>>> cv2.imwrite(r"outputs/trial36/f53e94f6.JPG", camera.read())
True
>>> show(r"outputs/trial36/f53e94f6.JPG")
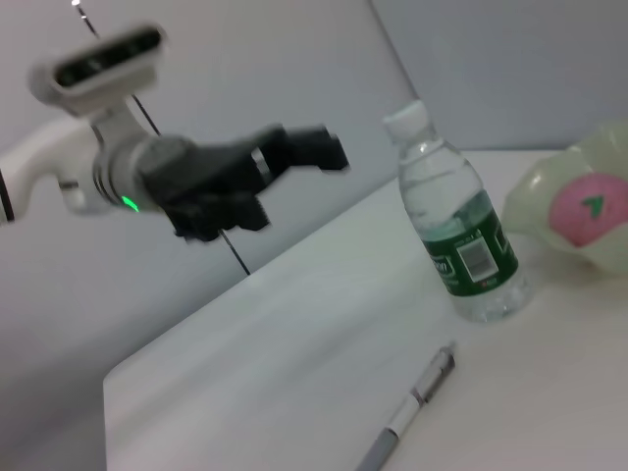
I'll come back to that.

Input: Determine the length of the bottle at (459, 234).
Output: about 17.4 centimeters
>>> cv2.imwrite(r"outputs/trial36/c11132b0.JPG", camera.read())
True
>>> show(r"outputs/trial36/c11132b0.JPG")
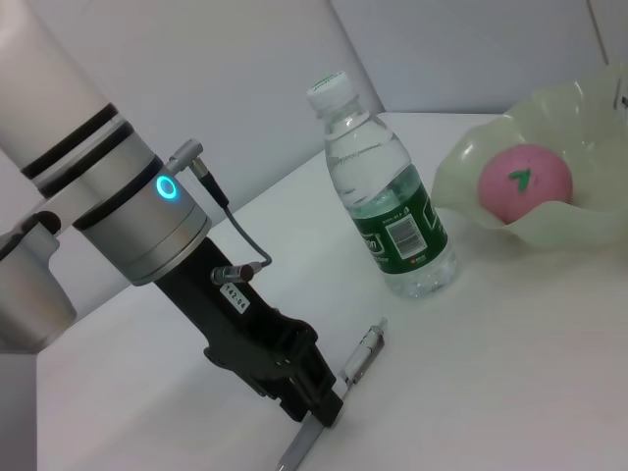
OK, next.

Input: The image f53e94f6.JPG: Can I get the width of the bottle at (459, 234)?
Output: about 5.9 centimeters
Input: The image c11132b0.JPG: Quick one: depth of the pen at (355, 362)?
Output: about 42.0 centimeters
